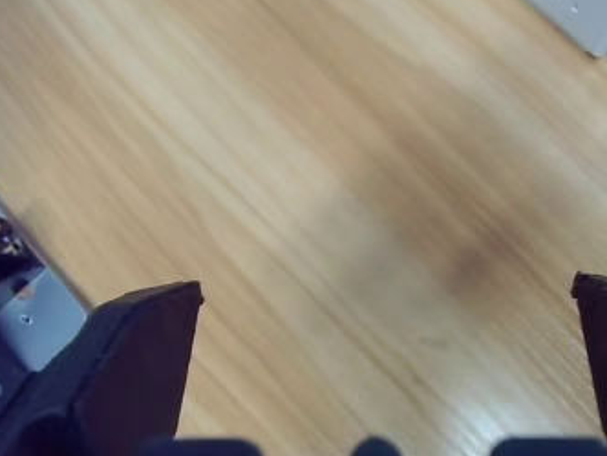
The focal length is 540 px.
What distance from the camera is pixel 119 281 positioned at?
294 mm

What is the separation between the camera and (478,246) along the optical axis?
25.8 cm

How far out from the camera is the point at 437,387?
9.74 inches

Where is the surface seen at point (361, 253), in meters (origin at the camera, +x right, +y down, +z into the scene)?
(0.028, 0.013, 0.270)

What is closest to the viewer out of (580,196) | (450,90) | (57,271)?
(580,196)

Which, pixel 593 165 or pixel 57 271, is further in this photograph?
pixel 57 271

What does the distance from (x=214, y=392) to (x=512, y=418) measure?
0.147m

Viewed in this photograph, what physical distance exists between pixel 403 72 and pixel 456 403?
0.167m

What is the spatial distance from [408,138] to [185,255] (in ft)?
0.419

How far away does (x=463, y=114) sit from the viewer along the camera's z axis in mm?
273

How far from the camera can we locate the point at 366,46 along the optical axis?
29.2 centimetres

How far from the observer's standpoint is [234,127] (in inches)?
11.74

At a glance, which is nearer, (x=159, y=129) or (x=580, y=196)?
(x=580, y=196)

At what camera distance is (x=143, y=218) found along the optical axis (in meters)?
0.298

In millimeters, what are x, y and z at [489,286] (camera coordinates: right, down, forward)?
(89, 27, 253)

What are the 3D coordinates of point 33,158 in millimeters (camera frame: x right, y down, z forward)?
(-143, -35, 320)

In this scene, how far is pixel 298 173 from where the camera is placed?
28.5 centimetres

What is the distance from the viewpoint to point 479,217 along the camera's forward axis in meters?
0.261

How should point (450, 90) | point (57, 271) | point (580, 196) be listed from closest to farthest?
point (580, 196) < point (450, 90) < point (57, 271)

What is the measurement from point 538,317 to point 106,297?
0.714 ft

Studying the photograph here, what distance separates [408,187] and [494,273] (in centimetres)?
6.0

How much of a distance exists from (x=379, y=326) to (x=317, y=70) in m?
0.135
